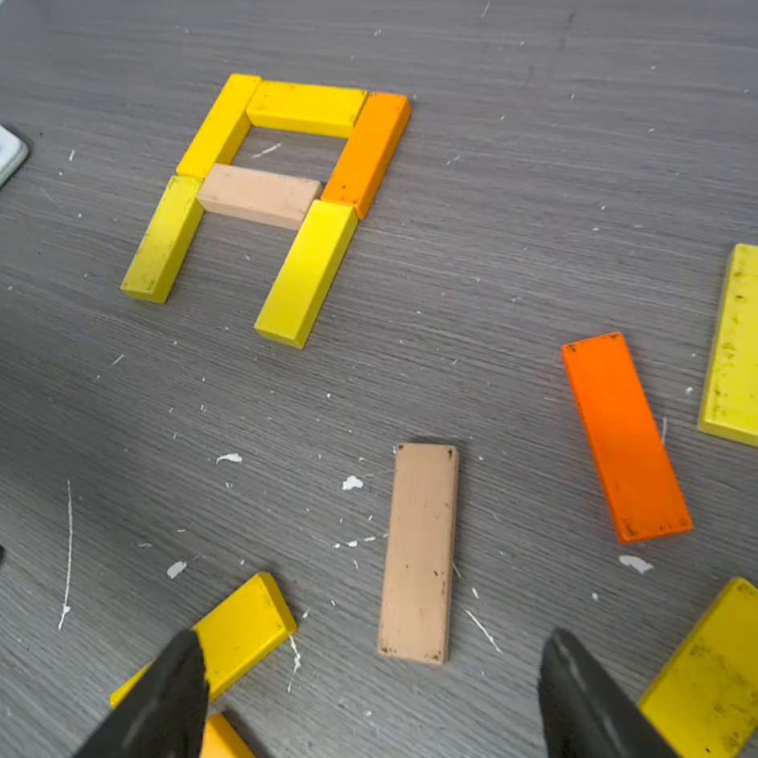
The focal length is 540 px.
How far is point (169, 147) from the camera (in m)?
0.434
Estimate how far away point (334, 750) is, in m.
0.240
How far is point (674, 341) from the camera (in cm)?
26.6
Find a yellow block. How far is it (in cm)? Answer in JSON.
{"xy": [706, 702], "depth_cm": 20.0}
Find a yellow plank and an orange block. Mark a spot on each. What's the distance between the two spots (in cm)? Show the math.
Yellow plank: at (306, 276), depth ≈ 32.6 cm
Orange block: at (647, 506), depth ≈ 22.9 cm
Offset across the image ≈ 19.0 cm
Depth offset = 32.6 - 22.9 = 9.7 cm
Distance = √(offset across the image² + depth offset²) = √(19.0² + 9.7²) = 21.3 cm
